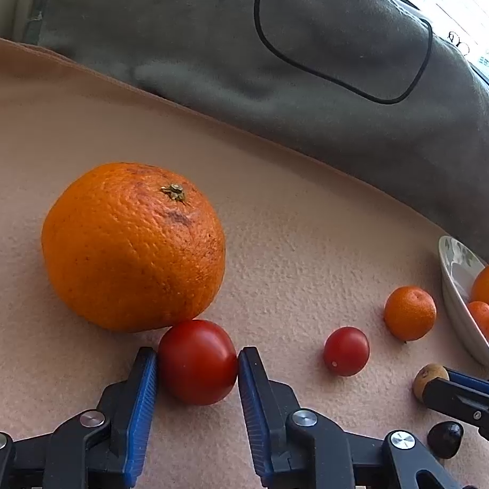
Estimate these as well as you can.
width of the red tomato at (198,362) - 28 mm
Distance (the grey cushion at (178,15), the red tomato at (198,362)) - 257 mm
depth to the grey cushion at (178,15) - 205 mm
